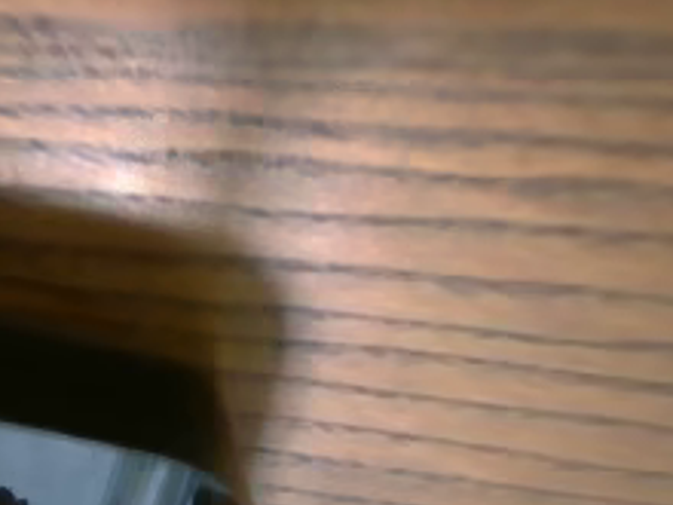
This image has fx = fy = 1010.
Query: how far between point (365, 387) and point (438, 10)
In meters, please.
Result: Around 0.07 m, point to point.
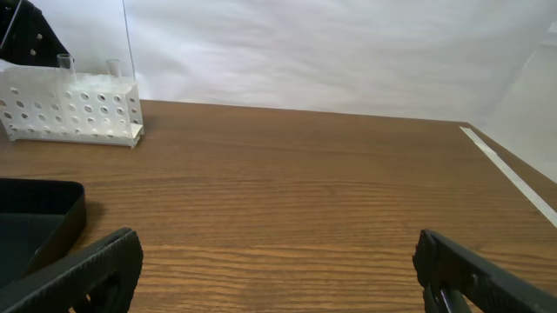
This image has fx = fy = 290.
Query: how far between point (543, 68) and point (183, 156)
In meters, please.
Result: Around 0.75 m, point to point.
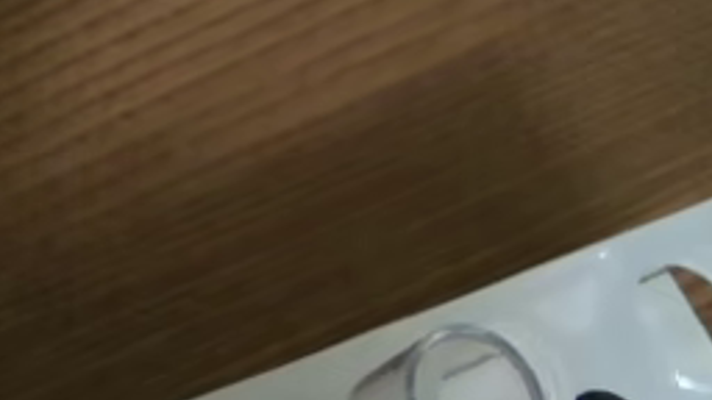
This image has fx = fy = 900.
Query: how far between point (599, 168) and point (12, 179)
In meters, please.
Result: Around 0.16 m, point to point.
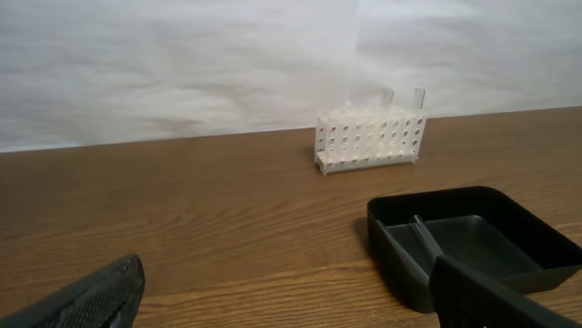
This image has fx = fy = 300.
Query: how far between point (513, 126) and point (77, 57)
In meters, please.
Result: Around 0.91 m, point to point.
